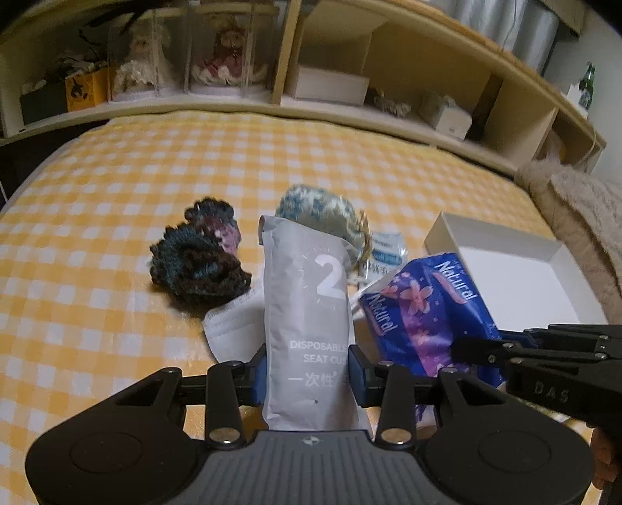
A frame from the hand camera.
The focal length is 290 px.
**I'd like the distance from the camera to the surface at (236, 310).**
21.8 cm.

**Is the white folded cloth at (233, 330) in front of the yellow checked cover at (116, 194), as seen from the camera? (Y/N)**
Y.

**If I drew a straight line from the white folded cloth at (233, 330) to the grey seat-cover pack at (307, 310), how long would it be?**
9.9 cm.

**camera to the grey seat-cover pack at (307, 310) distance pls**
13.5 cm.

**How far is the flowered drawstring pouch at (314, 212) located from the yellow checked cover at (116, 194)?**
23.9 cm.

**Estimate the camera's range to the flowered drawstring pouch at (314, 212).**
25.9 cm.

